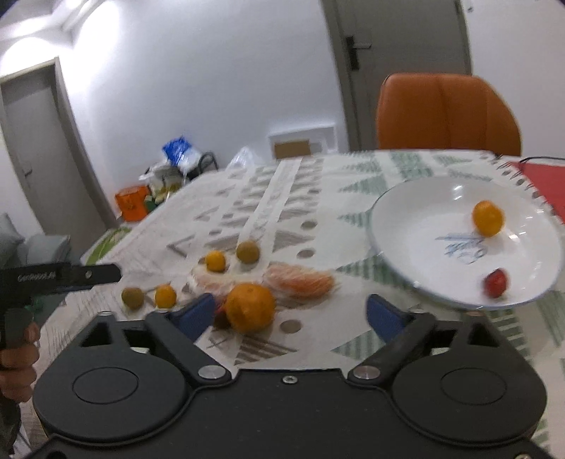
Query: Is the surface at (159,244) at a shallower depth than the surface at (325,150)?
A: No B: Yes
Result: B
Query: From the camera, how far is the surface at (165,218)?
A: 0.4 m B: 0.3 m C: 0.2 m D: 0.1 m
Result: A
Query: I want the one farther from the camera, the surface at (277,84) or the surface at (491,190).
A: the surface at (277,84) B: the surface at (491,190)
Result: A
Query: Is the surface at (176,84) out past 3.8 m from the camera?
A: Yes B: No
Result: B
